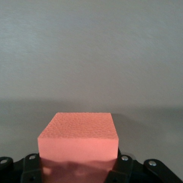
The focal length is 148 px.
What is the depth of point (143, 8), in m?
0.167
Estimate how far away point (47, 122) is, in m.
0.187
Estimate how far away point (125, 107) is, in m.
0.182
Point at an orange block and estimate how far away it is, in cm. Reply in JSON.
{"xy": [78, 135], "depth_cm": 11.8}
